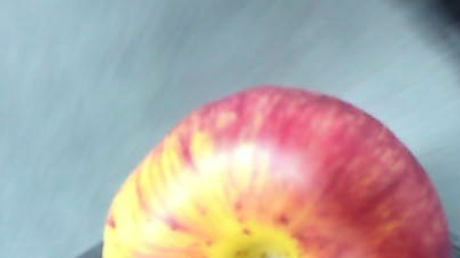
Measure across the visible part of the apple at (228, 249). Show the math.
Real size ~ 6.3 cm
Edge pixels: (103, 249), (450, 249)
Size in the image = 450 - 103 = 347 px
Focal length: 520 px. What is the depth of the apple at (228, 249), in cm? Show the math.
Depth = focal length * real size / size in the image = 520 * 6.3 / 347 = 9.4 cm
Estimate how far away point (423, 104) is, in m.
0.306
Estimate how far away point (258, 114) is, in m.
0.090
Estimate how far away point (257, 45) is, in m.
0.315
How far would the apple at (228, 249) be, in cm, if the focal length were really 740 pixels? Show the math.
Depth = focal length * real size / size in the image = 740 * 6.3 / 347 = 13.4 cm
